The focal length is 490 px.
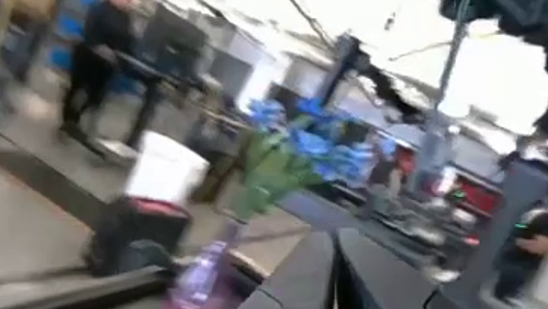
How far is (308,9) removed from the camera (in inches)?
181.26

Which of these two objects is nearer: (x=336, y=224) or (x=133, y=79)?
(x=336, y=224)

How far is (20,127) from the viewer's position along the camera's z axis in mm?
4328

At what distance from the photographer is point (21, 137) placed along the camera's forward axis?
13.493 feet

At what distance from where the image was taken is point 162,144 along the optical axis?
127.12 inches

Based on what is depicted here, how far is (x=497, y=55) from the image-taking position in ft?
12.501

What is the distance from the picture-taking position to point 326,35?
4.691 meters

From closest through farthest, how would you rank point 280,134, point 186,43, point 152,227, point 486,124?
point 280,134
point 152,227
point 486,124
point 186,43

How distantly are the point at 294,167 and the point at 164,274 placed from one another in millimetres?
246

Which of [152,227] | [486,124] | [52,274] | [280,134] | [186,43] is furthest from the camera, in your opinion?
[186,43]

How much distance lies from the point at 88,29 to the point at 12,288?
293.9 cm

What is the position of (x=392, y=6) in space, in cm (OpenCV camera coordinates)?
(110.5, -136.7, 452.3)

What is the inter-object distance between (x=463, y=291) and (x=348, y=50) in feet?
2.300

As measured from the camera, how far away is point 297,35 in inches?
184.43

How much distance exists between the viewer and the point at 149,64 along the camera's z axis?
14.567 feet

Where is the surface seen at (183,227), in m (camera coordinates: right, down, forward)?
(-0.505, 0.415, 2.779)

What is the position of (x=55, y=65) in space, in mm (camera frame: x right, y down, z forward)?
(-2051, -831, 4674)

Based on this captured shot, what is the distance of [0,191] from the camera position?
9.578 feet

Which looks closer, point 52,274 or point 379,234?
point 379,234

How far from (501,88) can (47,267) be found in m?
3.413

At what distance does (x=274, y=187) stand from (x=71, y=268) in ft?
7.108

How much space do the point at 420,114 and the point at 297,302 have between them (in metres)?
1.464
